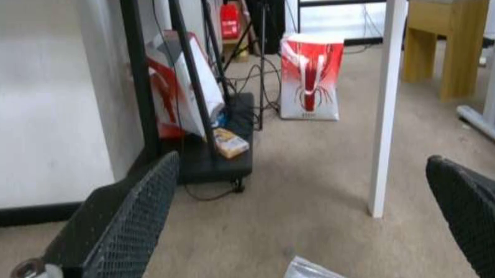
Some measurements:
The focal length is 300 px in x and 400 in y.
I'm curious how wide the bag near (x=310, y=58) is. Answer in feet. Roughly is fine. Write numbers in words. One foot.
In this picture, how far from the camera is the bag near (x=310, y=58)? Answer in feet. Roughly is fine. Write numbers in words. Five feet.
